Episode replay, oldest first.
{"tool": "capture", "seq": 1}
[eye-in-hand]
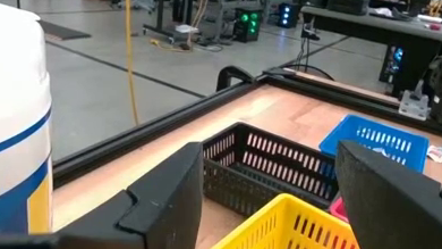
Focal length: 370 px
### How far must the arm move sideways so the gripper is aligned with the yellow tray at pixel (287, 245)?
Probably 3.7 cm right.

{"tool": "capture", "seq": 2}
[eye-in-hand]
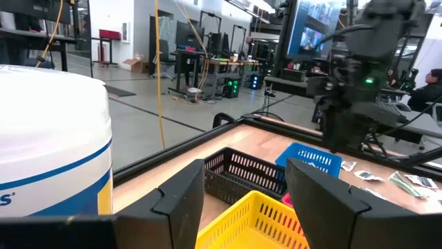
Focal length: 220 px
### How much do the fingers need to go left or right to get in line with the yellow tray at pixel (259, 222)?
Looks like 4.2 cm right.

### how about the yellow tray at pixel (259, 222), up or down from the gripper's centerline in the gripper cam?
Down from the camera's view.

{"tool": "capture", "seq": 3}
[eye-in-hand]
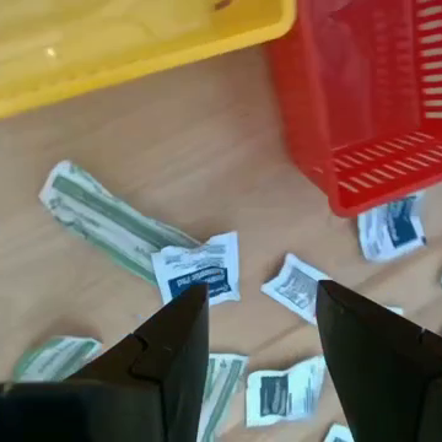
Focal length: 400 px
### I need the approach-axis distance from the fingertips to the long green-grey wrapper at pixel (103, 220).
Still 8.8 cm.

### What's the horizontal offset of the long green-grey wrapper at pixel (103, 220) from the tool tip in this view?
I'd say 6.9 cm left.

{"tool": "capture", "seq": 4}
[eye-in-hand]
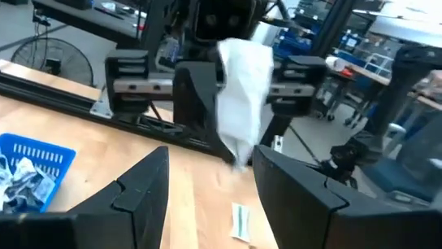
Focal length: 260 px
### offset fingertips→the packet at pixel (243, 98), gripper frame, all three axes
It needs 2.1 cm right, 1.2 cm up and 3.7 cm forward.

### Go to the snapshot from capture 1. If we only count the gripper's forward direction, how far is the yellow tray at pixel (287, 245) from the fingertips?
Around 16.1 cm to go.

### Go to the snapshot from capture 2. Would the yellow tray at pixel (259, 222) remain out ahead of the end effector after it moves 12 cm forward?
Yes

